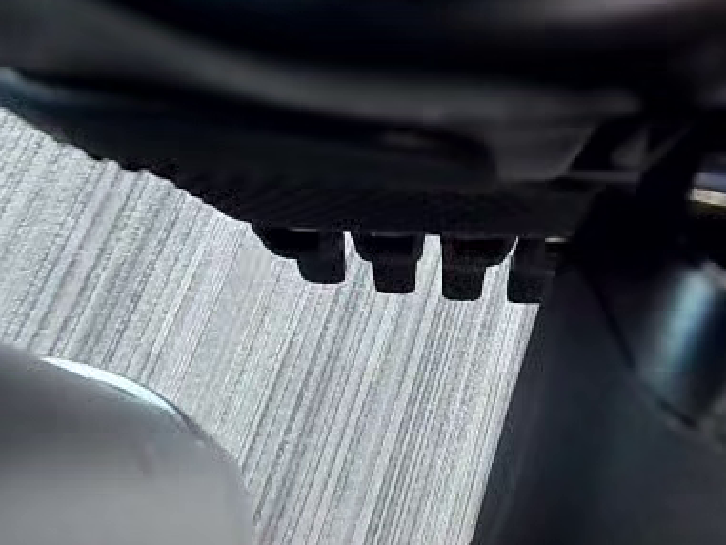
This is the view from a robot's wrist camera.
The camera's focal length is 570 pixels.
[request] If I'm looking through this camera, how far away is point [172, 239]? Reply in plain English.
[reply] The distance from the camera to point [172, 239] is 57.7 centimeters.
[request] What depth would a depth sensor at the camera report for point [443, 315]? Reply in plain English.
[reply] From where the picture was taken, point [443, 315] is about 65.3 centimeters away.
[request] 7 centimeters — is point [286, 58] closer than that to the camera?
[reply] Yes
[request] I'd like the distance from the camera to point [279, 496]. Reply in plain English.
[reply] Point [279, 496] is at a depth of 53.5 centimeters.
